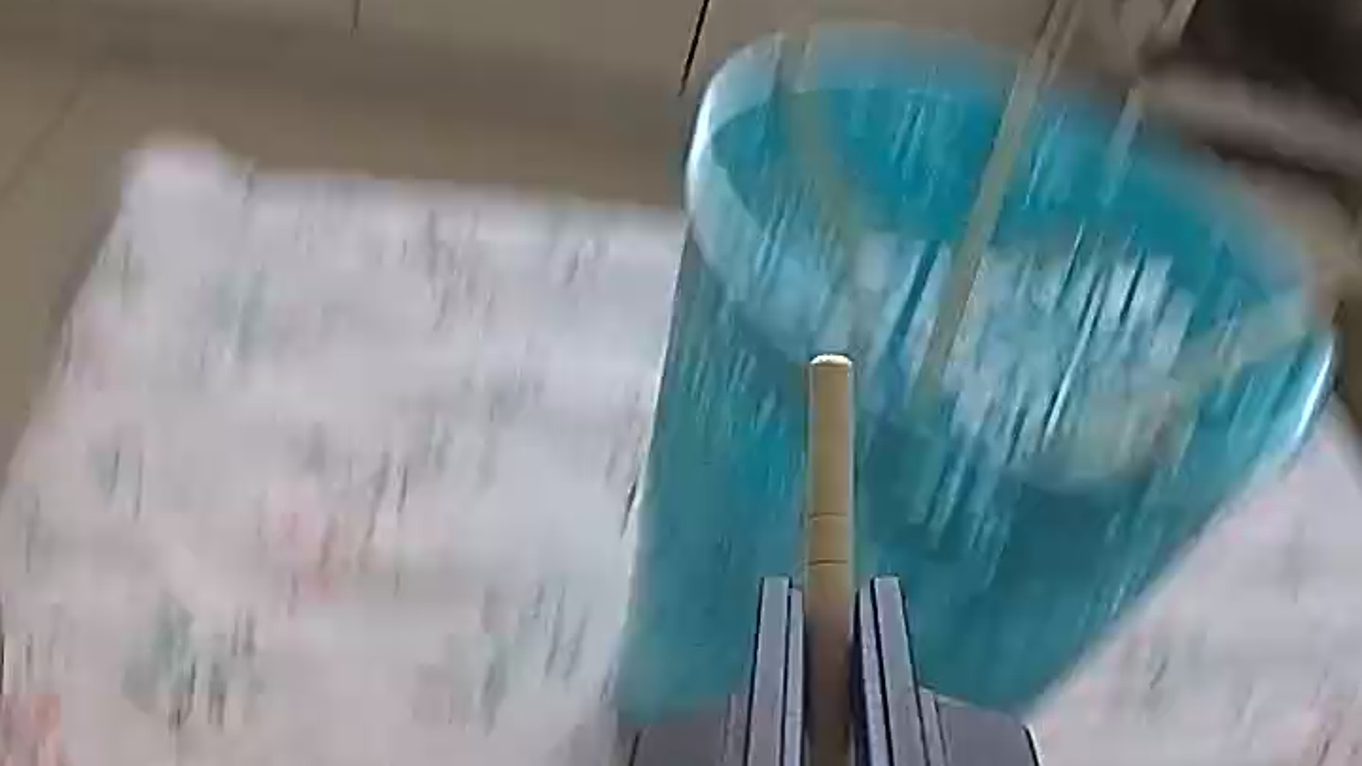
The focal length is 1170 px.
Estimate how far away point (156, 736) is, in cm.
23.8
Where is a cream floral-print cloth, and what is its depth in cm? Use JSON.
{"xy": [286, 640], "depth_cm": 27.3}
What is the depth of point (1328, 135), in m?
1.091
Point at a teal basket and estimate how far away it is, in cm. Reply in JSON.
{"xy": [1137, 358], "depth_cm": 26.5}
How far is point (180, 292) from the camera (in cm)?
35.0
